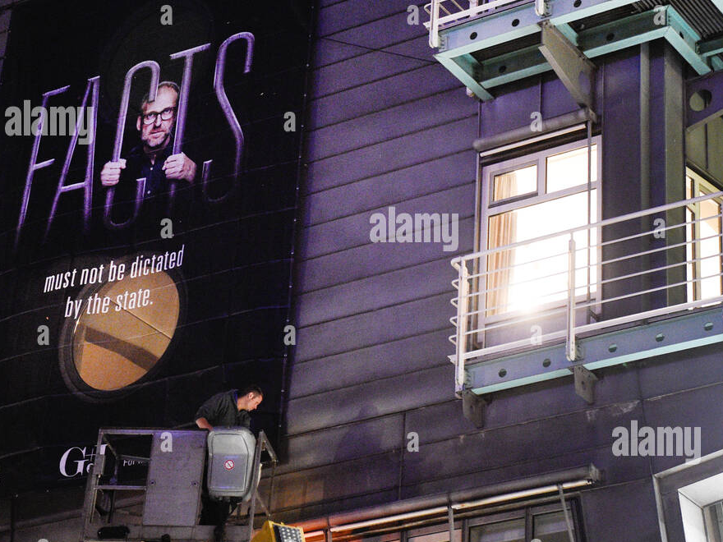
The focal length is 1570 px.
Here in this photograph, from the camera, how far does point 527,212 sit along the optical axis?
44.2 feet

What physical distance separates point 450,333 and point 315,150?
278 cm

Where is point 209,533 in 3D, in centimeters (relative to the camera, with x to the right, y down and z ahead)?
(-121, 209, 1261)

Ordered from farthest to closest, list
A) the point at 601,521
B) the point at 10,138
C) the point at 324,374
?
the point at 10,138, the point at 324,374, the point at 601,521

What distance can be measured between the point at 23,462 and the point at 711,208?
7.02 metres

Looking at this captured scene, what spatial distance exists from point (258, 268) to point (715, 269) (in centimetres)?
440

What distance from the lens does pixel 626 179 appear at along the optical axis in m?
12.8

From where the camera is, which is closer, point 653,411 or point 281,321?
point 653,411

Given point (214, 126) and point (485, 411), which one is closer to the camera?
point (485, 411)

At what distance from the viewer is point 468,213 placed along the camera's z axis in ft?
45.5

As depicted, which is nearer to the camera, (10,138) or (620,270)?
(620,270)

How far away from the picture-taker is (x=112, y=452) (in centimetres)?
1453

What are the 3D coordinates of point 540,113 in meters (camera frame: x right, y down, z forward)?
(1.55, -1.36, 13.61)

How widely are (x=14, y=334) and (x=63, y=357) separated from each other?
83cm

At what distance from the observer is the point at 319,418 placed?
553 inches

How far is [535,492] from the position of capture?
1226cm

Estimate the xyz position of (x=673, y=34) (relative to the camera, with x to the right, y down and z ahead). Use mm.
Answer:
(2610, -1985, 13104)

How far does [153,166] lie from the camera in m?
16.4

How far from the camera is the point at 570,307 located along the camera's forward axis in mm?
12094

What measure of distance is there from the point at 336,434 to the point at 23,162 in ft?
18.7

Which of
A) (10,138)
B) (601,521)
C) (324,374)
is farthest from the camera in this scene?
(10,138)

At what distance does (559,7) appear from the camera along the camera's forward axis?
13104 millimetres

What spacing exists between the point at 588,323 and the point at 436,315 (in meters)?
1.72
